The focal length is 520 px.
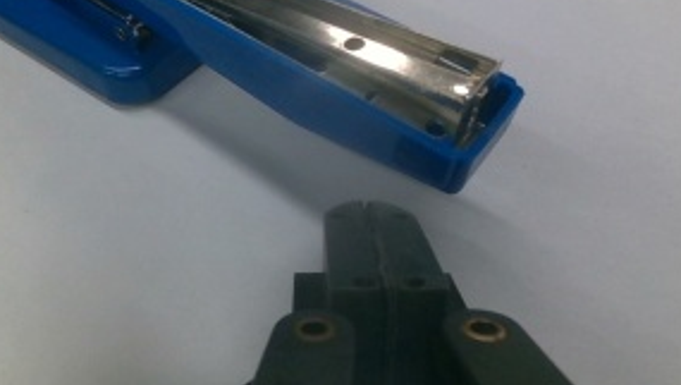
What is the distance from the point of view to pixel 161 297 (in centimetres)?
10.9

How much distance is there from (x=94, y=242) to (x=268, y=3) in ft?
0.214

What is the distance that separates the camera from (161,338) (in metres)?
0.104

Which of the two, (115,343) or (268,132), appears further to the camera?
(268,132)

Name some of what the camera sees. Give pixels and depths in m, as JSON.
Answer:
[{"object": "blue stapler", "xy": [340, 80], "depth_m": 0.100}]

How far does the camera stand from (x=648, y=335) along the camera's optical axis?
111mm

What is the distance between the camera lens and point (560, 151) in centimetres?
13.8

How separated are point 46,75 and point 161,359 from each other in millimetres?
89

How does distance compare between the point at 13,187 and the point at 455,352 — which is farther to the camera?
the point at 13,187

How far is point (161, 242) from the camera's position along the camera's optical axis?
0.379 feet

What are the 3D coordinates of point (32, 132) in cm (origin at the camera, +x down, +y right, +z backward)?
(-1.5, -7.9, -13.0)

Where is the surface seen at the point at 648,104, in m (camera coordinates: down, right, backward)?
(-0.025, 0.086, -0.149)

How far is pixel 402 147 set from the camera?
9.5cm

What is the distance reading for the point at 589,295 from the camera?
0.378 ft

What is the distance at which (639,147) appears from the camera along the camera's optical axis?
5.52 inches

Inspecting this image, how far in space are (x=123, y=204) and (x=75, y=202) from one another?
1.1 cm

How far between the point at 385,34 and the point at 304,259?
50 mm

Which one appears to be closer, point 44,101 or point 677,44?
point 44,101
